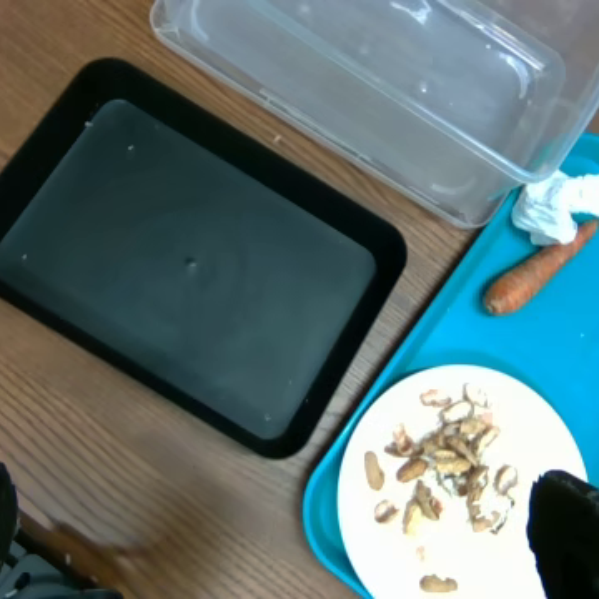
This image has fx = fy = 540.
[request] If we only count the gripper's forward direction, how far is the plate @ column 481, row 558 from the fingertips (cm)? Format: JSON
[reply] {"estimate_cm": 19.3}
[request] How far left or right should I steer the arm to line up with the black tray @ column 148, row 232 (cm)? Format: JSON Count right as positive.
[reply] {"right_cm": -9.2}
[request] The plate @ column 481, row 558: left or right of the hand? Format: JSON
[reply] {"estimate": "right"}
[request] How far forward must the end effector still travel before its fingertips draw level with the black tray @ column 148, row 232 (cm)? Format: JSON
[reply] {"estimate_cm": 31.0}
